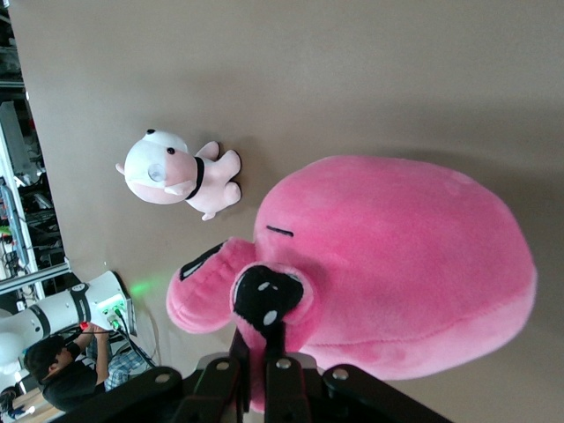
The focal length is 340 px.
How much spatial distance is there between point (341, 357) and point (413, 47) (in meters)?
0.322

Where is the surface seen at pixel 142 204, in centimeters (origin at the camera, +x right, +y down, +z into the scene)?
(-37.8, -2.1, 90.7)

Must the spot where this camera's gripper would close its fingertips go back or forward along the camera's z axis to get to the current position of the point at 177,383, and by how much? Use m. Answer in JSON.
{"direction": "back", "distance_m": 0.054}

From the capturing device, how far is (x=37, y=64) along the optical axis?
48.56 inches

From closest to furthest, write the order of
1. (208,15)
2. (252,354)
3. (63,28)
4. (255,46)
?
(252,354)
(255,46)
(208,15)
(63,28)

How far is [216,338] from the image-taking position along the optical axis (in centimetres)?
80.0

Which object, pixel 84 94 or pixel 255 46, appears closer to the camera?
pixel 255 46

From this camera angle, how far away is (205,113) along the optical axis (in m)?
0.615

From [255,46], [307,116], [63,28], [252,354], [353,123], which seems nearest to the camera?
[252,354]

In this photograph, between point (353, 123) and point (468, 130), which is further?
point (353, 123)

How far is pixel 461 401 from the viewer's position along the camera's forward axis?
412 mm

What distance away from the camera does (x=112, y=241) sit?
1.140 m

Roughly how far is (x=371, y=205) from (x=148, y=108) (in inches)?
28.02

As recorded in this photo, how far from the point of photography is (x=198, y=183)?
54.2 cm

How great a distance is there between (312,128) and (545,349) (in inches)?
14.10

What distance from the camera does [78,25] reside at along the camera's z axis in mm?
901

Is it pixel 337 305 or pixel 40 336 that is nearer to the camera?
pixel 337 305

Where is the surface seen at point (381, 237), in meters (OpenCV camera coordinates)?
(0.049, 0.012, 0.172)

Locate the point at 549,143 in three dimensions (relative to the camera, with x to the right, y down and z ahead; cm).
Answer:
(23.1, -6.1, 29.5)

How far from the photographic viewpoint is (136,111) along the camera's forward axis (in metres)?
0.798

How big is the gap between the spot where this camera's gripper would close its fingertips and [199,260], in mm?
57

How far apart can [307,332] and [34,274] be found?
1.853m

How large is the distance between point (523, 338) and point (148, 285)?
937 millimetres

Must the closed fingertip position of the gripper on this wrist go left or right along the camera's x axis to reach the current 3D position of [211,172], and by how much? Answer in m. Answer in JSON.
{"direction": "left", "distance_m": 0.106}

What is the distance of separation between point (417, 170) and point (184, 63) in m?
0.551

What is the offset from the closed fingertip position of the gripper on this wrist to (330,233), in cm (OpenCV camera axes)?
(3.5, -4.9, 1.0)

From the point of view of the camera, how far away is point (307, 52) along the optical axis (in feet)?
1.440
